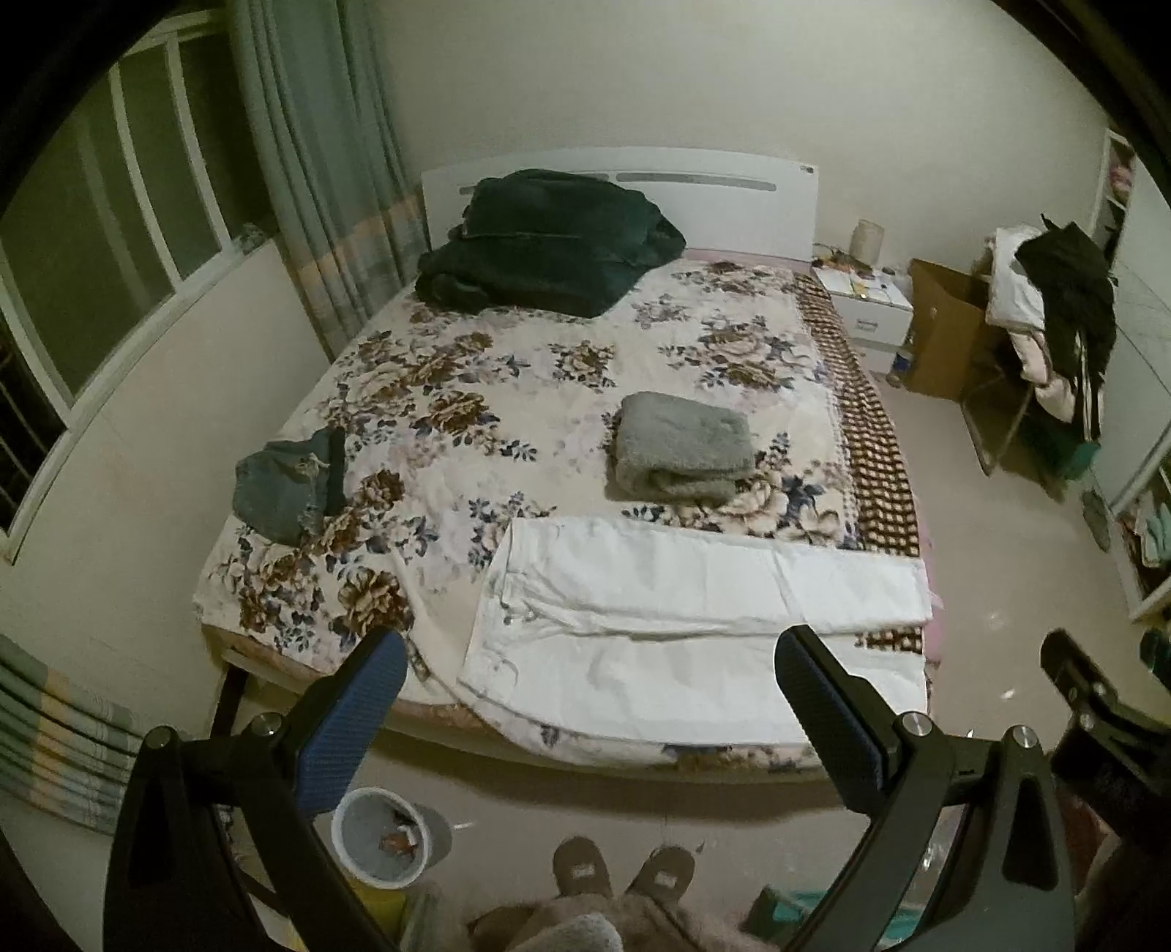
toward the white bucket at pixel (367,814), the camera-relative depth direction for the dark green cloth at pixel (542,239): closer
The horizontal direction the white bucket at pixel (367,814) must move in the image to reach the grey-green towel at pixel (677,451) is right.
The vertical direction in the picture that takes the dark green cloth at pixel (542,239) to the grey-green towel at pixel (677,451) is down.
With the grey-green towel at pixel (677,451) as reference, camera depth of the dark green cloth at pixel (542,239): farther.
